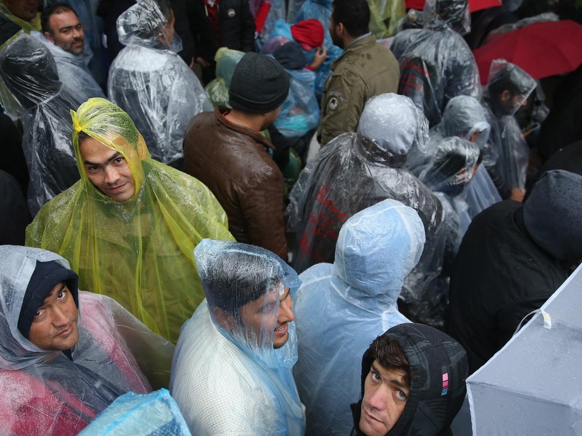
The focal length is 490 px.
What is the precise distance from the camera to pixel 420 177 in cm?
299

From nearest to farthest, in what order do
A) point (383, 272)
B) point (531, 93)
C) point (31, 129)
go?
point (383, 272), point (31, 129), point (531, 93)

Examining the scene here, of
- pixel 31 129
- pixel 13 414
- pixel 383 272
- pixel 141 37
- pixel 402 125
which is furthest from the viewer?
pixel 141 37

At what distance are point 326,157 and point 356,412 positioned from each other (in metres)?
1.56

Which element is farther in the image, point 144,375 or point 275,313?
point 144,375

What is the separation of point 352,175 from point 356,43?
150 centimetres

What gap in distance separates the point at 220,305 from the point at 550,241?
125 cm

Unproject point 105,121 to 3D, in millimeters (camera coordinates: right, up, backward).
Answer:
(-741, 383, -1933)

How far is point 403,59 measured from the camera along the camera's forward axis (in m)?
4.03

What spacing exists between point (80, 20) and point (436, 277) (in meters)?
3.90

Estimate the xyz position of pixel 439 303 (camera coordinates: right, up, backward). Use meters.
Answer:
(0.86, -0.50, -2.90)

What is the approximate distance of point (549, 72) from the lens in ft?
12.9

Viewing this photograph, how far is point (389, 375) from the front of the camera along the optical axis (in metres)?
1.37

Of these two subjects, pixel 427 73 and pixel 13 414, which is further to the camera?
pixel 427 73

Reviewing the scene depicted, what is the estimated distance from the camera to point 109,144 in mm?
1905

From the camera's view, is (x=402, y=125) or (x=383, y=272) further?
(x=402, y=125)

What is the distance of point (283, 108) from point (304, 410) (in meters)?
2.63

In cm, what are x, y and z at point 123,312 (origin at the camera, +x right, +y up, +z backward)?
(-67, -38, -195)

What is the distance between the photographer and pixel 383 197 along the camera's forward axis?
2.39 meters

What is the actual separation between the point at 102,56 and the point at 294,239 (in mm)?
2636

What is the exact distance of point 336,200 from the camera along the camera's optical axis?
2503 mm

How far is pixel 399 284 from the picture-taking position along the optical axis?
1761 mm

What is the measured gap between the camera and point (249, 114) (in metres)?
2.58
